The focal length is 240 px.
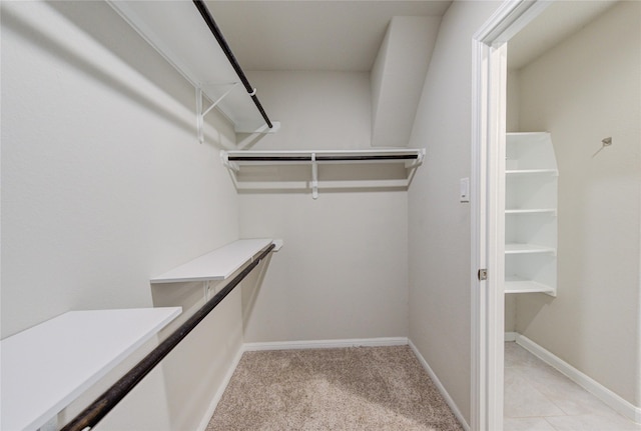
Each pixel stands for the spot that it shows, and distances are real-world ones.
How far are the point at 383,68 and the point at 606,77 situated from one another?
1.40 meters

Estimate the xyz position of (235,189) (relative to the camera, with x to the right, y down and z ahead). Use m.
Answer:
(-0.73, -0.22, 2.04)

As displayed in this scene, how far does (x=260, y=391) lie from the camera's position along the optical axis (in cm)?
164

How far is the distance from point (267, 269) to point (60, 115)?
67.0 inches

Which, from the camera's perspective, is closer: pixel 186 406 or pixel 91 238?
pixel 91 238

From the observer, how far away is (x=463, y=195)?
1.30 meters

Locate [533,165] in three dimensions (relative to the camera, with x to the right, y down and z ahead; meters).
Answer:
(1.78, -0.42, 1.98)

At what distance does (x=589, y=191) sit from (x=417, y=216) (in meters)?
1.11

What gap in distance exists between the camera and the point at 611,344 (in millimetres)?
1482

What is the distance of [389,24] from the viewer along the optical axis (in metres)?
1.57

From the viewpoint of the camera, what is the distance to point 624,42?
142 centimetres

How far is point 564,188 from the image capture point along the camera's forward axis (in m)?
1.79

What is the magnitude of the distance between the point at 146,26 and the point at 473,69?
147cm

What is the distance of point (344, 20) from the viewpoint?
1519 millimetres

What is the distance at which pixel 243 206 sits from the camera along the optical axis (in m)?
2.11

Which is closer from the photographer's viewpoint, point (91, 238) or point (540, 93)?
point (91, 238)

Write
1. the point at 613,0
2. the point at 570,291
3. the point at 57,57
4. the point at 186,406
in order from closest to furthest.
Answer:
the point at 57,57
the point at 186,406
the point at 613,0
the point at 570,291

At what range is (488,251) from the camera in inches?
45.8

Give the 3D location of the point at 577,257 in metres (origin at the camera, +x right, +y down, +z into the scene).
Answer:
(1.84, 0.30, 1.71)

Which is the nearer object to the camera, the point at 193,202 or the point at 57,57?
the point at 57,57

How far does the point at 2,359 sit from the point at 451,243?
171cm

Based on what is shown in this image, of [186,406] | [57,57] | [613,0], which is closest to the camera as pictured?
[57,57]

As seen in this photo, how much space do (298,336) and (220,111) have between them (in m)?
1.97
